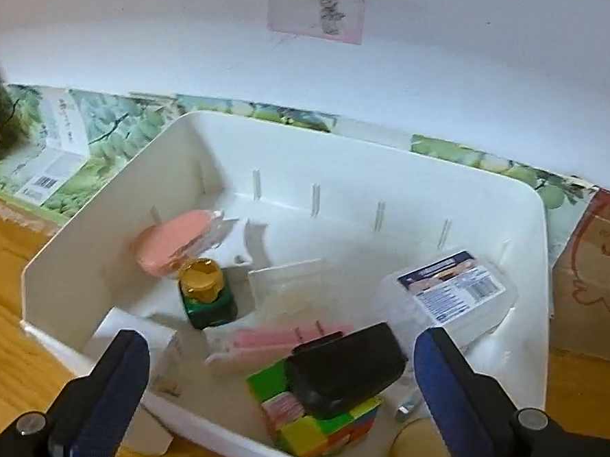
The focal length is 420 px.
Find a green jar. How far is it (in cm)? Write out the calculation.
Position in the image: (209, 290)
Opposite edges: (195, 259), (216, 326)
Size in pixels = sqrt((216 - 195)^2 + (326 - 259)^2) = 70 px
True size ≈ 5.2 cm
Distance from the camera = focal length * true size / size in pixels = 420 * 5.2 / 70 = 31.2 cm
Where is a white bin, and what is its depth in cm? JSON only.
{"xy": [538, 232], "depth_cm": 25.9}
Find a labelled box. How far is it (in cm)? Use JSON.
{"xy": [456, 287], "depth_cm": 25.8}
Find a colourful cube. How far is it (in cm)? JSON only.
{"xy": [319, 424], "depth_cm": 19.9}
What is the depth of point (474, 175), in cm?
30.2
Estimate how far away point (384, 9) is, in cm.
25.8
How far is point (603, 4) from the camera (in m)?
0.186
